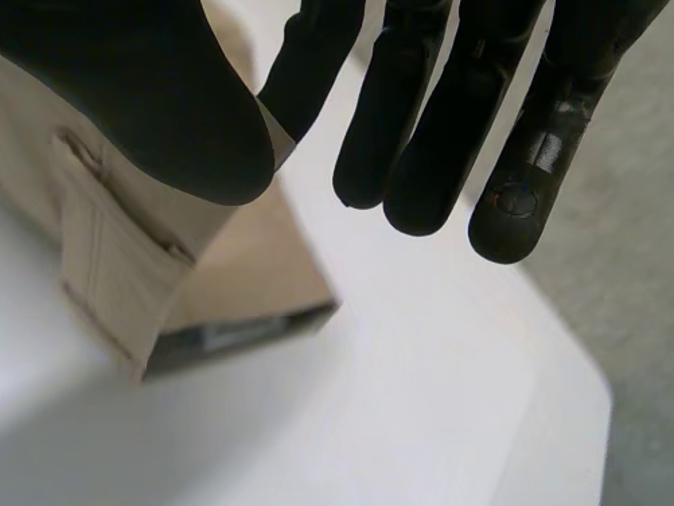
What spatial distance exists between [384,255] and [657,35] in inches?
16.41

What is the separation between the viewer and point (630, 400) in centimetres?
75.2

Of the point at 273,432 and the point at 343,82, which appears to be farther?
the point at 343,82

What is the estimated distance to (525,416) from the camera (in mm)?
548

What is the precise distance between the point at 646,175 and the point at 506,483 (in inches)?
16.77

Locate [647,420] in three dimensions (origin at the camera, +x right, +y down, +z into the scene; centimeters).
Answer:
(44.2, 23.9, 74.8)

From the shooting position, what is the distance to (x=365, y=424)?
0.40m

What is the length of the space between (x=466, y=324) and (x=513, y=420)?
0.349ft

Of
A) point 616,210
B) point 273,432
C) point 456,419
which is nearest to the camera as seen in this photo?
point 273,432

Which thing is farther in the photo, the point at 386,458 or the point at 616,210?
the point at 616,210

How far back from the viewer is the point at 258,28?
673 millimetres

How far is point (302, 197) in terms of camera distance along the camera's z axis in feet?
1.70

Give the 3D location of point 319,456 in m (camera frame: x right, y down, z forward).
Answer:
(-0.012, 0.141, 0.368)

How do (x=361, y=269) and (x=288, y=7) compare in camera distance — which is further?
(x=288, y=7)

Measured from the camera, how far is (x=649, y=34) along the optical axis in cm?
60.9

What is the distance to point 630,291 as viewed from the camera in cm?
70.7

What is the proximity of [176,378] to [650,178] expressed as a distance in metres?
0.61

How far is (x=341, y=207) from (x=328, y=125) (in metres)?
0.14

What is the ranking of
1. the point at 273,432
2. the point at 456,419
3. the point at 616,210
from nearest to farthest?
the point at 273,432
the point at 456,419
the point at 616,210

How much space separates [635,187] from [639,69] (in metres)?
0.14

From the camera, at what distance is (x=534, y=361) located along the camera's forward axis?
63.0 cm

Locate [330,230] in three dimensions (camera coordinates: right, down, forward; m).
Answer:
(-0.007, -0.022, 0.517)

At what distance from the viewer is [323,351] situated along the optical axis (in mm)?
416
